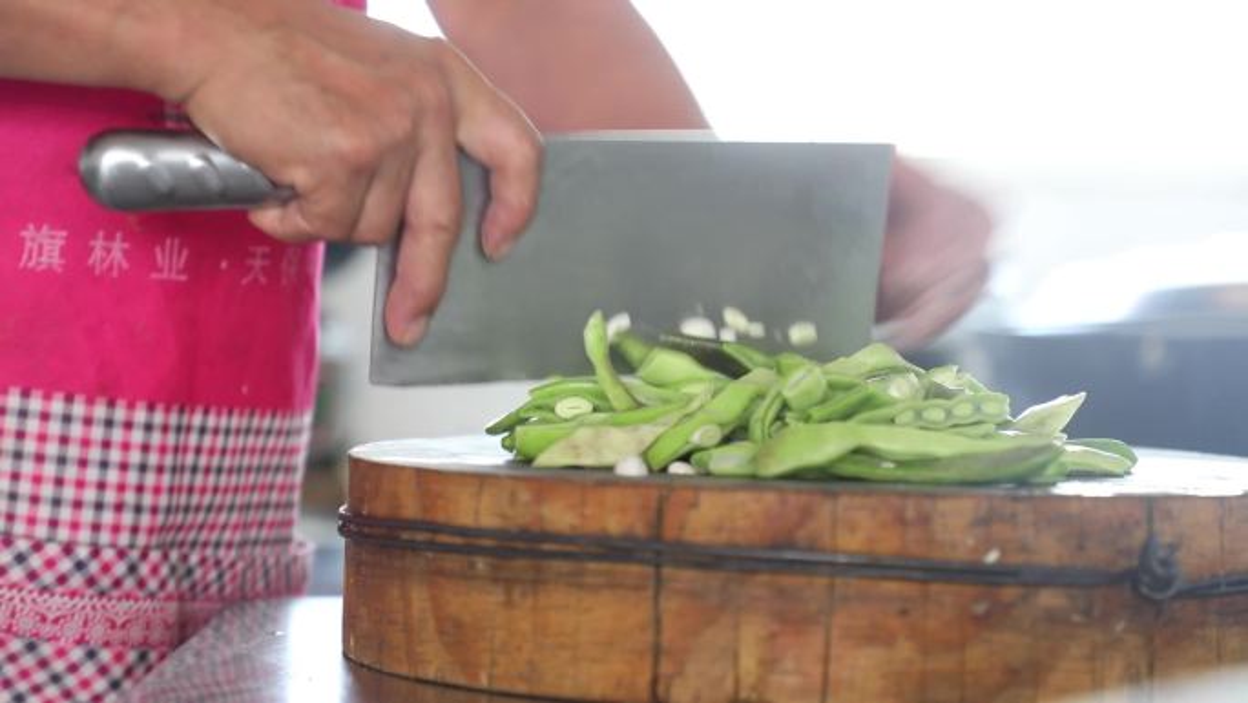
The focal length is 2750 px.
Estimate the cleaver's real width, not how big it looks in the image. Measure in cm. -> 9.5cm
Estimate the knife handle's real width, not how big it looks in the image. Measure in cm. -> 3.0cm
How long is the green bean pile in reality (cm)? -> 22.8cm
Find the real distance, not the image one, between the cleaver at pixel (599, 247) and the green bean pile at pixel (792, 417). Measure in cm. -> 16.7cm
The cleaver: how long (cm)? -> 32.7cm
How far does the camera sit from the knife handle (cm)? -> 106.2cm
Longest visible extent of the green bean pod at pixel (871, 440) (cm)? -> 10.0cm
